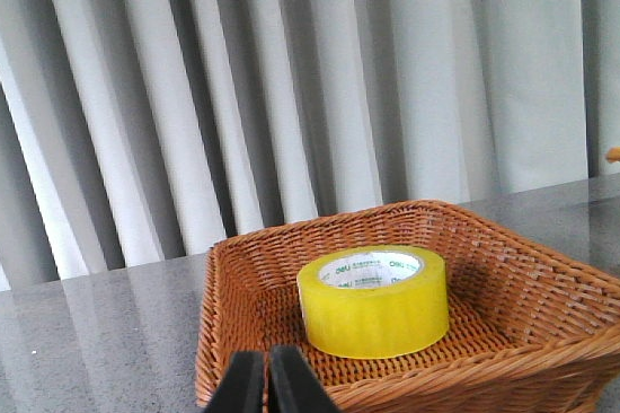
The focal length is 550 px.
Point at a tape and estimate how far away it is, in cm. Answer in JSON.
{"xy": [372, 301], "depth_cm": 37.9}
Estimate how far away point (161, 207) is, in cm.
78.8
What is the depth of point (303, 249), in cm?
56.6
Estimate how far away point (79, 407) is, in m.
0.425
